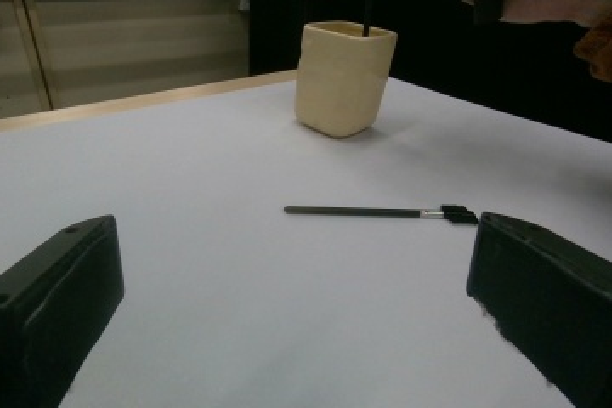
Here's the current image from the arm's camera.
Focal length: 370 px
[request] Teleop here, how wide is the beige square cup near [344, 63] so I can set the jaws, in millimeters?
[reply] 96 millimeters
[request] Give me the longest visible dimension of the beige square cup near [344, 63]. Measure in millimeters.
[reply] 137 millimeters
[request] At what distance from the camera does the beige square cup near [344, 63] appear, in millimeters?
[reply] 371 millimeters
